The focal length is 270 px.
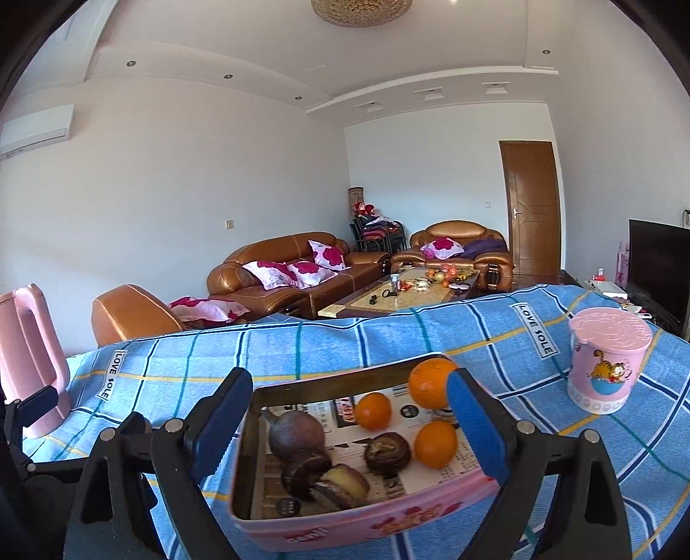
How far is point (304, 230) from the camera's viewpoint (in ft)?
11.416

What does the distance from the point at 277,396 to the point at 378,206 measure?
4373mm

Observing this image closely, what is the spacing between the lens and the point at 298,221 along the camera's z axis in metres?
3.378

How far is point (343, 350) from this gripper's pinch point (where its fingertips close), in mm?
178

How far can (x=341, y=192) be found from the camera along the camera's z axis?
13.706 ft

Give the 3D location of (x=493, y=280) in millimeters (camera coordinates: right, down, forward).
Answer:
(1676, -192, 2733)

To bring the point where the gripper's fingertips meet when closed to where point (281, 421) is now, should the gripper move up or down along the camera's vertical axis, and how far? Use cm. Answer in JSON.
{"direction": "down", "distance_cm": 6.1}

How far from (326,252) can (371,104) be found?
8.249 feet

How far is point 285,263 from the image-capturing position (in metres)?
2.702

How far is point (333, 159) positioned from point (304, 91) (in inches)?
53.66

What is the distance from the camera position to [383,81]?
2.652 m

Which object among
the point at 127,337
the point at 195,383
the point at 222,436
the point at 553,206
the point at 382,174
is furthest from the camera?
the point at 382,174

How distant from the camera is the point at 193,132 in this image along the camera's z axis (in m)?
1.952

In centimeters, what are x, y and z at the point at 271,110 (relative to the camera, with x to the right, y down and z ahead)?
(-101.2, -246.3, 275.0)

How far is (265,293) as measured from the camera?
2002mm

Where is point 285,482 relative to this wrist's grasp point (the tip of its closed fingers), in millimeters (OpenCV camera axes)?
(-44, 92, 18)

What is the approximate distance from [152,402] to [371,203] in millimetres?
4453

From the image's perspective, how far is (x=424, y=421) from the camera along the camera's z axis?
22.6cm

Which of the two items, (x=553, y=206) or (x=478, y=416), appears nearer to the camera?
(x=478, y=416)

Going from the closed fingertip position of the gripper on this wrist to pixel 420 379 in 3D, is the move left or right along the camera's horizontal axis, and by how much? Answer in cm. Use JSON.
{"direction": "right", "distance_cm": 5.7}

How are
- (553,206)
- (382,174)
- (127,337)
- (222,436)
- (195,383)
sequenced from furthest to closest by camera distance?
(382,174) → (553,206) → (127,337) → (195,383) → (222,436)

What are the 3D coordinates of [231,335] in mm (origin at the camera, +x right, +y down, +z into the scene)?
(-158, 52, 334)

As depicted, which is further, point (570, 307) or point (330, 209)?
point (330, 209)

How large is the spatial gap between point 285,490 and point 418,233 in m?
3.881

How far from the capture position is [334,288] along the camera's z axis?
7.963 feet

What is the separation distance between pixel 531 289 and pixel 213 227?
2.665m

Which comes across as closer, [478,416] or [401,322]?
[478,416]
